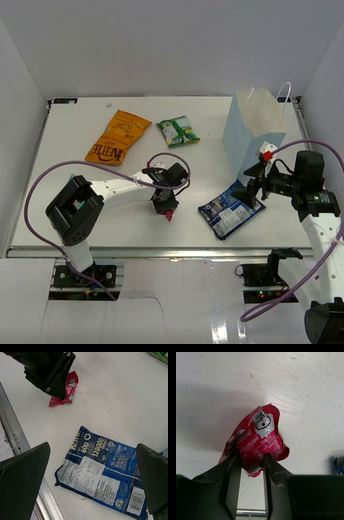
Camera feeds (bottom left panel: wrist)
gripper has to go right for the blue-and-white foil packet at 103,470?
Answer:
yes
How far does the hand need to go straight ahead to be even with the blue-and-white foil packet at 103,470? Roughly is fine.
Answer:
5 cm
